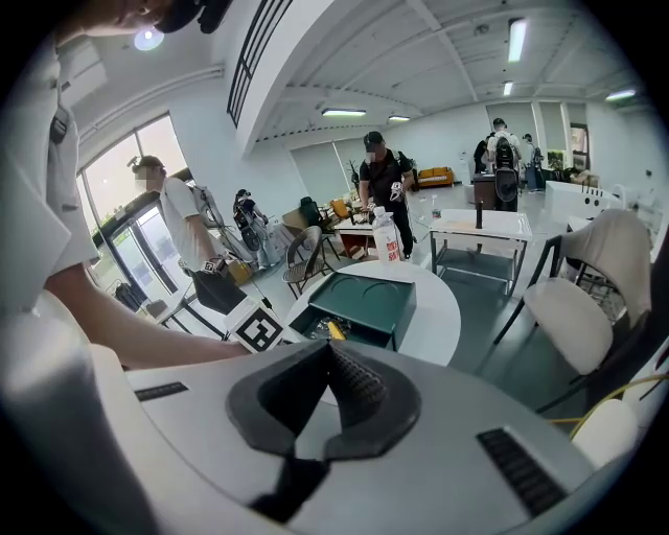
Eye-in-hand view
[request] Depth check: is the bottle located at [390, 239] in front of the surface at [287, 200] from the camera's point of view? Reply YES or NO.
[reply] YES.
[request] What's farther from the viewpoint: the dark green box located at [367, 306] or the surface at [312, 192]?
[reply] The surface at [312, 192].
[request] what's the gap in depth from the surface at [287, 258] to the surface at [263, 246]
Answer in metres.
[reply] Around 1.22 meters.
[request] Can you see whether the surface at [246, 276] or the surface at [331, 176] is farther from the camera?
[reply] The surface at [331, 176].
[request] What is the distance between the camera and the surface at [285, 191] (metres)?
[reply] Around 3.74 meters.
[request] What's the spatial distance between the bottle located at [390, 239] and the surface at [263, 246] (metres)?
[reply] Around 2.85 meters.
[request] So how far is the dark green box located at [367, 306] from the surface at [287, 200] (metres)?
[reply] Around 4.05 meters.
